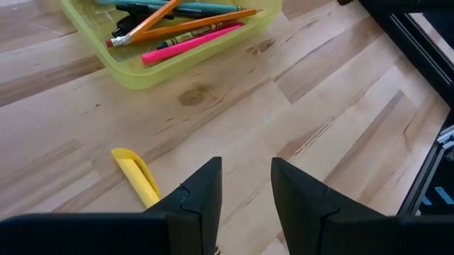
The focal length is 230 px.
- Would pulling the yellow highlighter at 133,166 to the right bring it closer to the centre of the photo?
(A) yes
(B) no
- A
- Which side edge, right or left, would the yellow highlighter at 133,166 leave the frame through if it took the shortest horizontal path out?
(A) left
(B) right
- A
